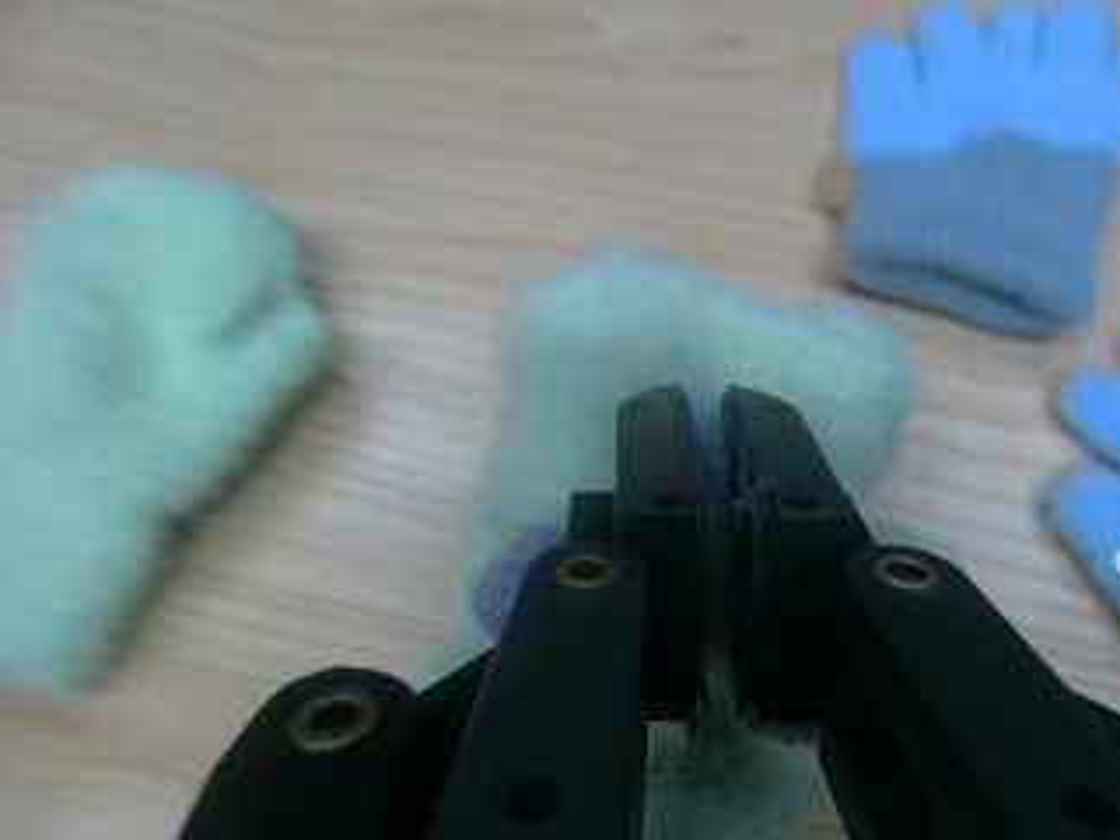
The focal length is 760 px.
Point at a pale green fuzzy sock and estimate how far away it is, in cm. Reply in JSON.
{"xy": [155, 348], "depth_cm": 16.0}
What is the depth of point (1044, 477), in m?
0.162
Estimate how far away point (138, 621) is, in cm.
15.2
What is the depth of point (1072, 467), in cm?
16.3
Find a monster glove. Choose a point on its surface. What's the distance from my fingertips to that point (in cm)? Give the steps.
Where the fingertips would meet: at (685, 463), depth: about 11.2 cm
Monster glove: at (995, 113), depth: about 20.3 cm
Forward = object depth - fingertip depth = 20.3 - 11.2 = 9.1 cm
Right of the fingertips: about 9.1 cm
Down from the fingertips: about -8.9 cm
Total distance = sqrt(forward^2 + right^2 + down^2) = sqrt(9.1^2 + 9.1^2 + (-8.9)^2) = 15.6 cm
